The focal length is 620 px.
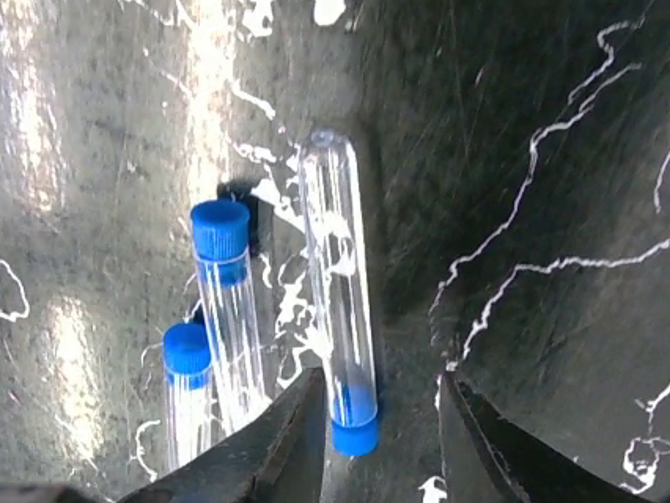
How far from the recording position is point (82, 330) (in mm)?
187

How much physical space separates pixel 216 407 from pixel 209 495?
11.7 cm

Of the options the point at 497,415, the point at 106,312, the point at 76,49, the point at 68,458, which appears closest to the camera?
the point at 497,415

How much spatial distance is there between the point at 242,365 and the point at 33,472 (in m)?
0.120

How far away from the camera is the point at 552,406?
152 millimetres

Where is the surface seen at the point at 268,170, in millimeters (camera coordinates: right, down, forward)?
(-15, -18, 143)

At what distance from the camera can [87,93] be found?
146 millimetres

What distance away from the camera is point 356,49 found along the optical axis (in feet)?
0.406

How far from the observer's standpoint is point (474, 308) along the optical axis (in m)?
0.145

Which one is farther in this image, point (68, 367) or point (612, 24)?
point (68, 367)

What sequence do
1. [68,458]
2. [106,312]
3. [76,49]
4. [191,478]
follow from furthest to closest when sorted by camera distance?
[68,458] → [106,312] → [76,49] → [191,478]

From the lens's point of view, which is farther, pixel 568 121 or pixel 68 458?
pixel 68 458

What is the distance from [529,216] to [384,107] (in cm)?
3.8

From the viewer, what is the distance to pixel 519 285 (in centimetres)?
13.8

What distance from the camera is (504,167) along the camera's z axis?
4.98 inches

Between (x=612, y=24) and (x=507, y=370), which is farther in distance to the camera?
(x=507, y=370)

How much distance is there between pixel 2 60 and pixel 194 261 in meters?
0.061

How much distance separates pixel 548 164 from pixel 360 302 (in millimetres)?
56

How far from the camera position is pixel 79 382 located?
0.199 meters

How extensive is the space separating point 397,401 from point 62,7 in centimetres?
12.2

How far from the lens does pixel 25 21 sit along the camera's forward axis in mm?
142

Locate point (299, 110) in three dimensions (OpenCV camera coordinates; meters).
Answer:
(-0.007, -0.029, 0.133)

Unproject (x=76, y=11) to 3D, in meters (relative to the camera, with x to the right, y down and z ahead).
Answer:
(-0.054, -0.050, 0.137)
